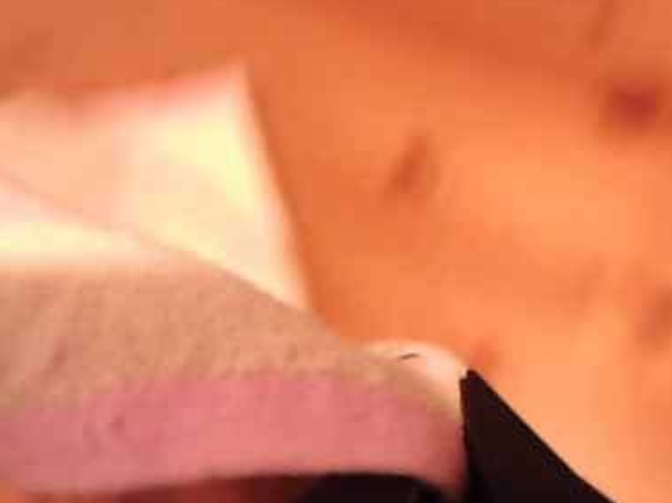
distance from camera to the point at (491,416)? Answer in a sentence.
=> I'd say 11.1 cm.
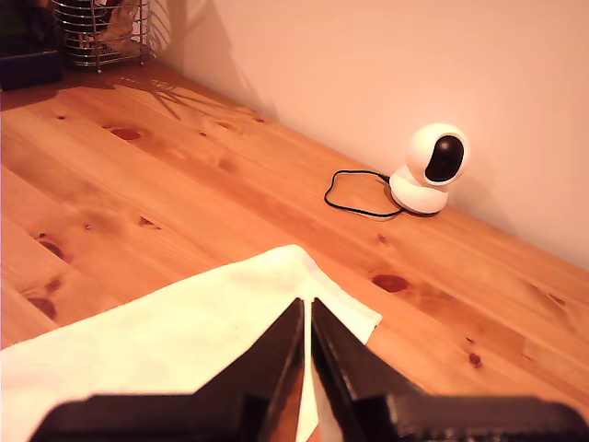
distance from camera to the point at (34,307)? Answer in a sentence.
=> I'd say 35.3 cm.
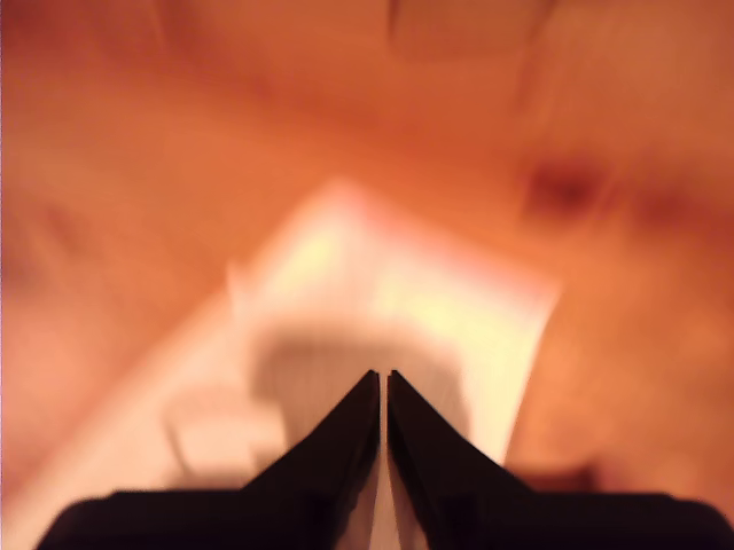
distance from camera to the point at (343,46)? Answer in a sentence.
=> I'd say 32.2 cm.
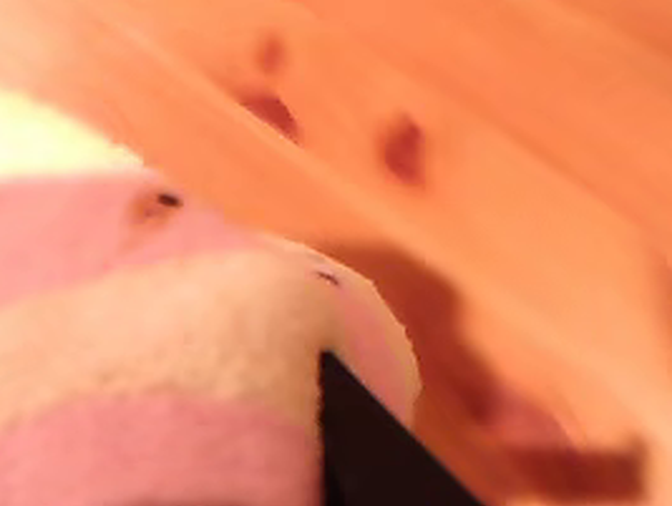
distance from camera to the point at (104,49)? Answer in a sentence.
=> I'd say 46.1 cm.
